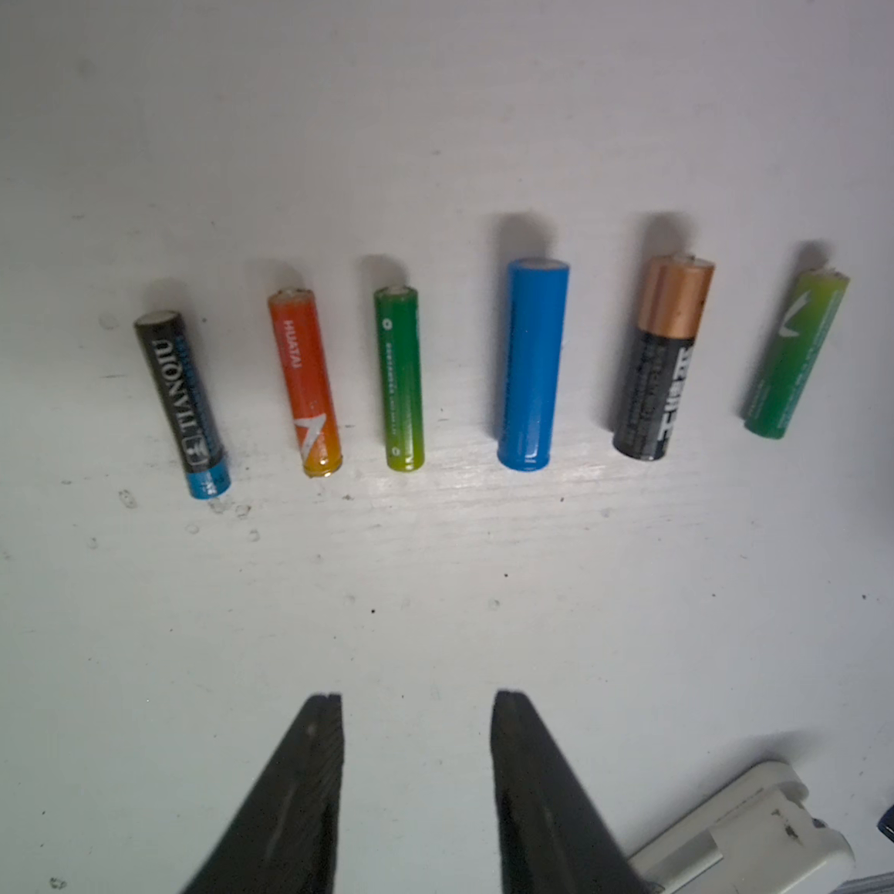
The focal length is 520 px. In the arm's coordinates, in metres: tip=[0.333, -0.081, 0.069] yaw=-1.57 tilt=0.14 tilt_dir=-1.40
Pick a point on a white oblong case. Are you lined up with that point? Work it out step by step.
White oblong case: pixel (747, 834)
Going straight down, the gripper lands at: (395, 515)
Offset right in the image ≈ 0.147 m
Offset up in the image ≈ -0.160 m
Image right, in the arm's axes = (cos(yaw), sin(yaw)) = (cos(-1.57), sin(-1.57)) = (0.001, -1.000)
Image up, in the arm's axes = (-sin(yaw), cos(yaw)) = (1.000, 0.001)
Move = offset right * image right + offset up * image up = 0.147 * (0.001, -1.000) + (-0.160) * (1.000, 0.001) = (-0.160, -0.147) m
Goal = tip + move = (0.333, -0.081) + (-0.160, -0.147) = (0.173, -0.228) m
Distance to move = sqrt((-0.160)^2 + (-0.147)^2) = 0.217 m
Lined up (within 0.02 m)? 0.217 >= 0.02, so no
